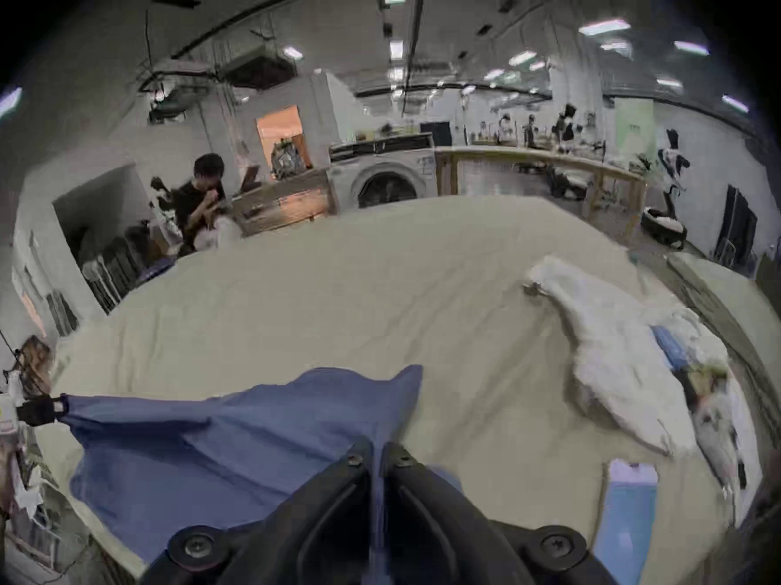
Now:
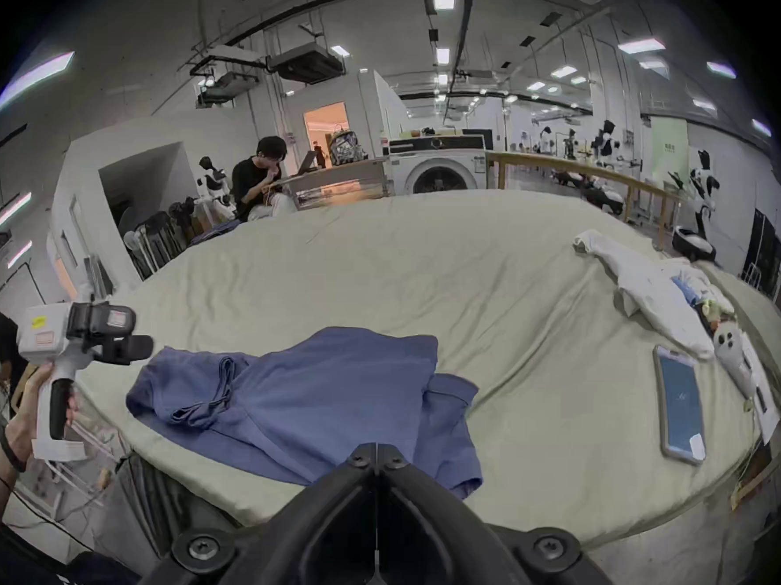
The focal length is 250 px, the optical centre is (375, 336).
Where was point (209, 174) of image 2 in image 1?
[161, 195]
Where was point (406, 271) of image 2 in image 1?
[309, 343]
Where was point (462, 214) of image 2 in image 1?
[393, 240]
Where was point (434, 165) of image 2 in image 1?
[379, 170]
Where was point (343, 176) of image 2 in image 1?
[287, 190]
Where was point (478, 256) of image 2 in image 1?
[395, 311]
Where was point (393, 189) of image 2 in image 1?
[338, 200]
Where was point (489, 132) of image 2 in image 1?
[447, 124]
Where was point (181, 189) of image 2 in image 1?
[136, 211]
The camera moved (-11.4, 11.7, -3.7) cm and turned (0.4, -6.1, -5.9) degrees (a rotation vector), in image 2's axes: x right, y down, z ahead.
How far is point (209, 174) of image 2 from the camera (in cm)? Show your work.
In image 1: (161, 195)
Lens distortion: too large to triangulate
Depth by eye ~ 278.4 cm
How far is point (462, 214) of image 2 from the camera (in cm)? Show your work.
In image 1: (393, 240)
Lens distortion: too large to triangulate
Depth by eye ~ 62.1 cm
